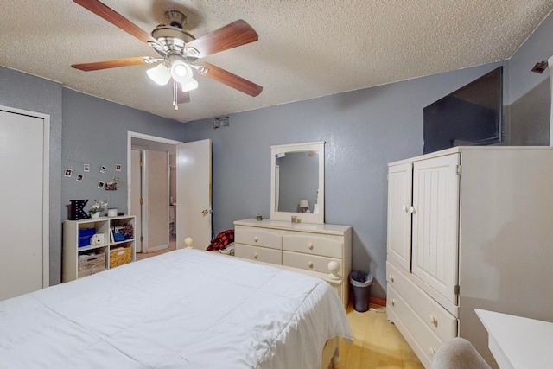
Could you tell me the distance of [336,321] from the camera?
1.42 metres

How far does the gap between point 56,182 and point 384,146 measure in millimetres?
3600

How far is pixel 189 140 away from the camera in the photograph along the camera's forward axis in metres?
3.95

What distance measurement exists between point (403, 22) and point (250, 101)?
6.30 ft

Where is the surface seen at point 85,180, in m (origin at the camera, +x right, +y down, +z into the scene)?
(-2.32, -0.05, 2.78)

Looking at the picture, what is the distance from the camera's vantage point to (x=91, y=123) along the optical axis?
2818 mm

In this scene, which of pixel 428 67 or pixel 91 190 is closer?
pixel 428 67

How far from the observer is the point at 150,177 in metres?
4.49

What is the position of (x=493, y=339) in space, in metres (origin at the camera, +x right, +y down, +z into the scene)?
(0.86, 0.61, 0.90)

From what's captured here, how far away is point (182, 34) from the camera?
1.44 meters

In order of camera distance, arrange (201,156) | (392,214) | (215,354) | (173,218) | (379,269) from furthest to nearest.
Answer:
(173,218) → (201,156) → (379,269) → (392,214) → (215,354)

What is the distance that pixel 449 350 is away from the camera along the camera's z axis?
2.34 feet

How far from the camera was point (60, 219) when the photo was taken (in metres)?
2.53

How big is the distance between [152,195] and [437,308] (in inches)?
184

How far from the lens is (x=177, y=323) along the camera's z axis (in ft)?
3.32

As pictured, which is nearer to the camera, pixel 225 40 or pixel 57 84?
pixel 225 40

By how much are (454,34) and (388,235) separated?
170 centimetres

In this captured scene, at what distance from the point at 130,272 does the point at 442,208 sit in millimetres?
2119

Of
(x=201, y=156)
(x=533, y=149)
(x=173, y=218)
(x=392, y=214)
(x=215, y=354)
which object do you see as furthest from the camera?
(x=173, y=218)

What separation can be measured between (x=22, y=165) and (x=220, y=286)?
8.09 feet

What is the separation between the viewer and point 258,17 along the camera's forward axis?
4.88 ft

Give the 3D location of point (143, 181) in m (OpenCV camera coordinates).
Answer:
(-2.56, -0.05, 4.41)

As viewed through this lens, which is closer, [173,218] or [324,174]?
[324,174]
